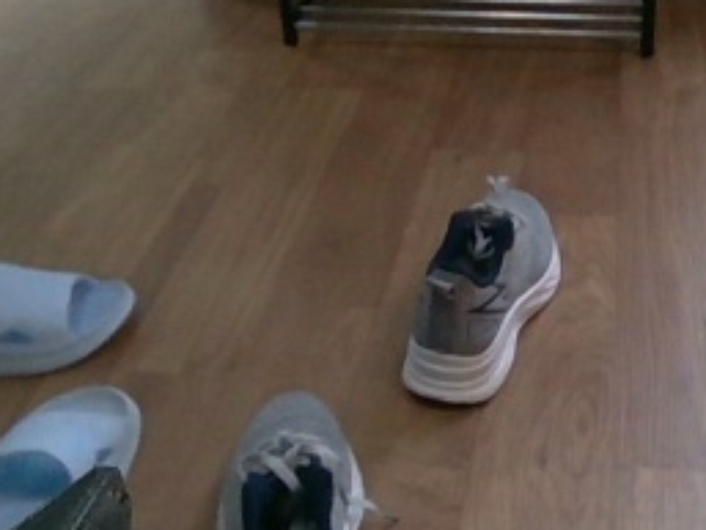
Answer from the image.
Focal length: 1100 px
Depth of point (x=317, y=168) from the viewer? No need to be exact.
~1.22 m
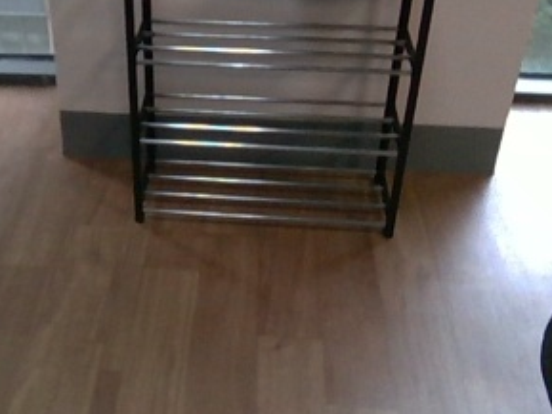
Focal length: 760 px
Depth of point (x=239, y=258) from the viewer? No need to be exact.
~1.30 m
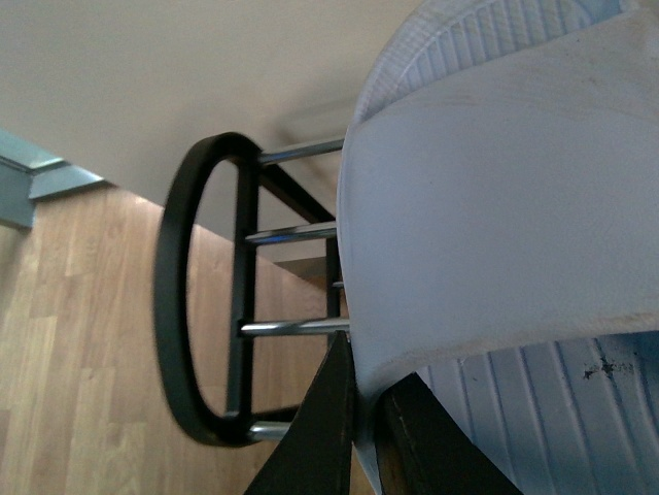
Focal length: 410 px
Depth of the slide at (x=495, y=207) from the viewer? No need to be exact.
~0.08 m
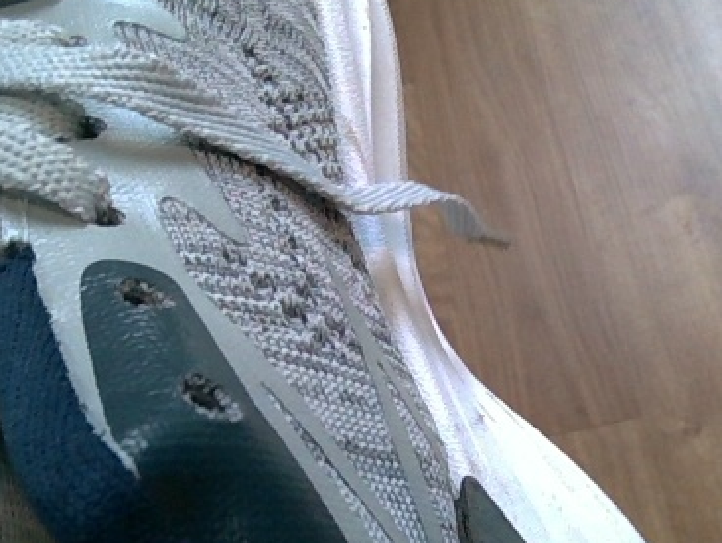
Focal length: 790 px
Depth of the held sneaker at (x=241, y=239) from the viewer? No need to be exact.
~0.09 m
